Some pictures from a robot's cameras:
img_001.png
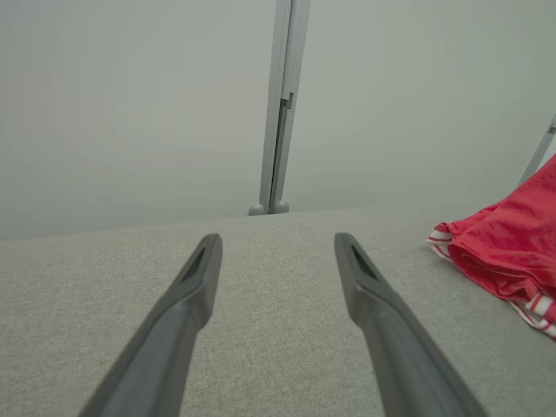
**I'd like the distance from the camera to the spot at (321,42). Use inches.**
23.4

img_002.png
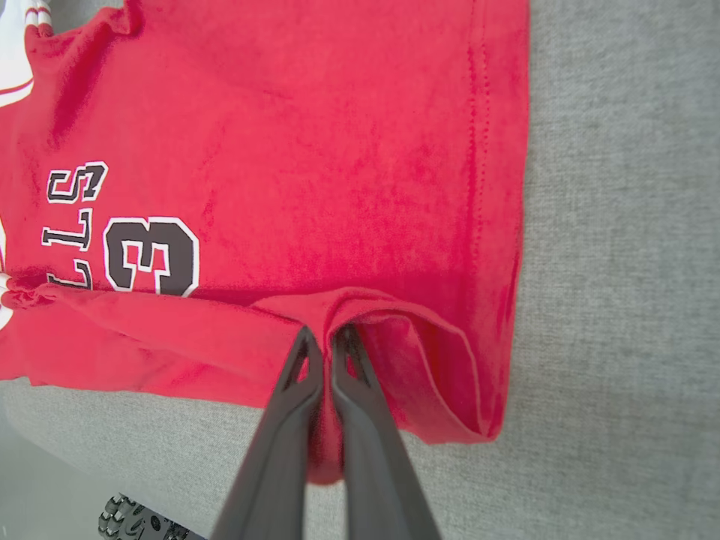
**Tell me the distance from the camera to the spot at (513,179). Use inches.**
4.9

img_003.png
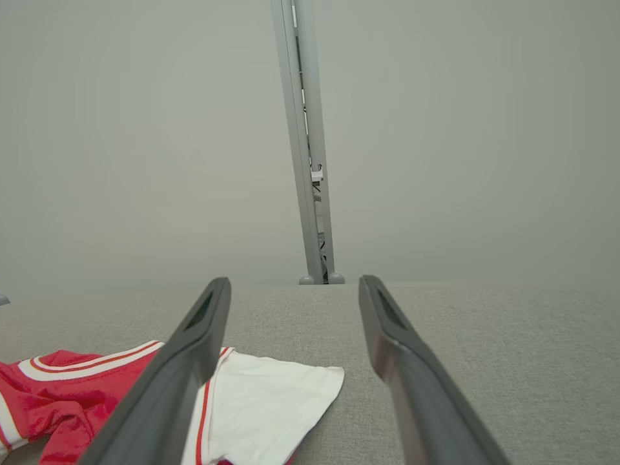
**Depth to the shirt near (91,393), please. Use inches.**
9.8

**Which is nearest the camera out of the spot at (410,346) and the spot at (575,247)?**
spot at (410,346)

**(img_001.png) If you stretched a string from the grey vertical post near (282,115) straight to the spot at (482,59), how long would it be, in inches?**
23.3

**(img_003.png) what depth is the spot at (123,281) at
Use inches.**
32.6

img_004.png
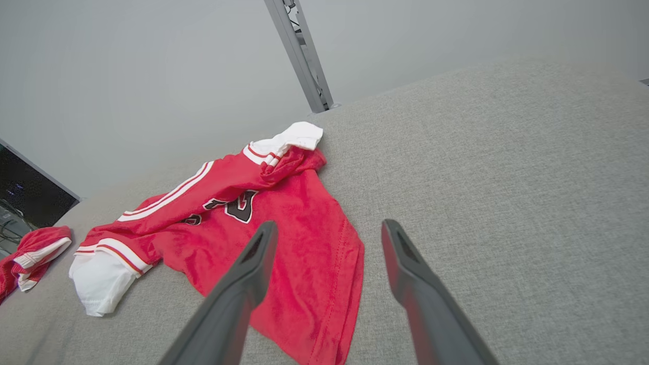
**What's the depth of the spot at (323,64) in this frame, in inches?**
26.6

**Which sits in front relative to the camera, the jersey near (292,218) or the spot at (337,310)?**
spot at (337,310)

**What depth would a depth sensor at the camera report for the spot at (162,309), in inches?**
9.6

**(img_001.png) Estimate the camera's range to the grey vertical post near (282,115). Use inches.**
25.3

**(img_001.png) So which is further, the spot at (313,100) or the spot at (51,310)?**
spot at (313,100)

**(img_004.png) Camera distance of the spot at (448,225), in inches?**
8.1

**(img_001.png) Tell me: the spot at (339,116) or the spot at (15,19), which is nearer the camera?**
spot at (15,19)

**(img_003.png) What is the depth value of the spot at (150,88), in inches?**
26.1

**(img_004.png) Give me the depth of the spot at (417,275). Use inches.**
2.9

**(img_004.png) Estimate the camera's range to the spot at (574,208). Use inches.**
7.2

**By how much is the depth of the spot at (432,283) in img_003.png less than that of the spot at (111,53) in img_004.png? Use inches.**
7.8

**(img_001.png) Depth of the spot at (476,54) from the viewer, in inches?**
29.2

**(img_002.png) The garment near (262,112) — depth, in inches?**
6.3

